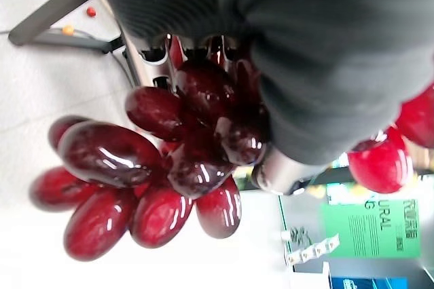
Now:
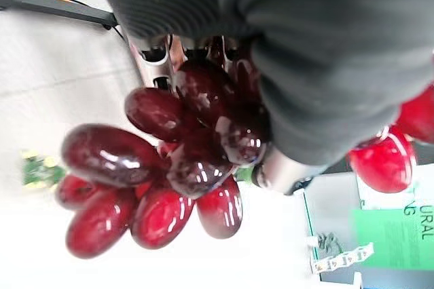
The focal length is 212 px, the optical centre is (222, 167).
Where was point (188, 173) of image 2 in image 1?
moved
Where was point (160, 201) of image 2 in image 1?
moved
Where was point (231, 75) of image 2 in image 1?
on the gripper
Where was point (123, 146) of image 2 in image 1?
on the gripper
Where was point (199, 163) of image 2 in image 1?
moved
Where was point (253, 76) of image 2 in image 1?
on the gripper
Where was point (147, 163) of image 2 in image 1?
on the gripper
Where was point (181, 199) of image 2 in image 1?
on the gripper
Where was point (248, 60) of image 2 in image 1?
on the gripper
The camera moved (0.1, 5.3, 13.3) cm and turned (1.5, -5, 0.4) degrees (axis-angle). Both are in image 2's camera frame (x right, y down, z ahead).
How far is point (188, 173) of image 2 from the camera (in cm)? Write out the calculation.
Same point in image 1: it moved, so can't triangulate
Depth by eye ≈ 8.6 cm
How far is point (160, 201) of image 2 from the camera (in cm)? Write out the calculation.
Same point in image 1: it moved, so can't triangulate
Depth by eye ≈ 9.6 cm
